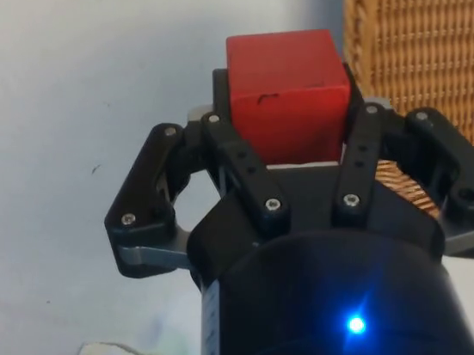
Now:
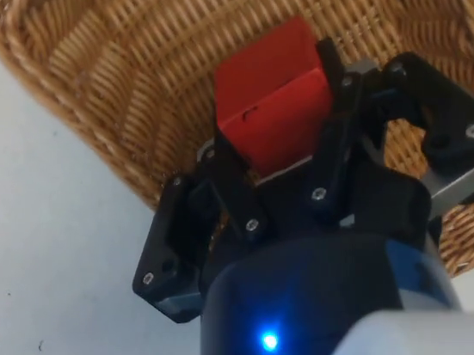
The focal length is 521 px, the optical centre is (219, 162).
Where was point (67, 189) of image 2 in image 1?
[228, 25]
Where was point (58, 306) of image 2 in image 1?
[140, 136]
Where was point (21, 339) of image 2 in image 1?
[84, 155]
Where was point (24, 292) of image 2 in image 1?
[121, 109]
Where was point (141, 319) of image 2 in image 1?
[199, 177]
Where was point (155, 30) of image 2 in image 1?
out of view
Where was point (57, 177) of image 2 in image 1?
[228, 10]
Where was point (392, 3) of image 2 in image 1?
out of view
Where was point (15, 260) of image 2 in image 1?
[136, 74]
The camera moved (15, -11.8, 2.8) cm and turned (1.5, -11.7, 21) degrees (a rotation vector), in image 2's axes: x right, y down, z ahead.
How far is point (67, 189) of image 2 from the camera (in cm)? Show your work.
Match in image 1: (228, 25)
Lens distortion: small
Without the rotation = (228, 25) rotated by (-1.5, 11.7, -21) degrees = (285, 24)
Disparity in x = 285 - 67 = 218 px
Pixels from centre = 285 - 219 = 66 px
Depth = (focal length * move right - pixels from centre * move ahead) / disparity = (521 * 15 - 66 * 2.8) / 218 = (7815 - 184.8) / 218 = 7630.2 / 218 = 35.0 cm
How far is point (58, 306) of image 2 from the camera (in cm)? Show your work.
Match in image 1: (140, 136)
Lens distortion: small
Without the rotation = (140, 136) rotated by (-1.5, 11.7, -21) degrees = (243, 160)
Disparity in x = 243 - 58 = 185 px
Pixels from centre = 243 - 219 = 24 px
Depth = (focal length * move right - pixels from centre * move ahead) / disparity = (521 * 15 - 24 * 2.8) / 185 = (7815 - 67.2) / 185 = 7747.8 / 185 = 41.9 cm
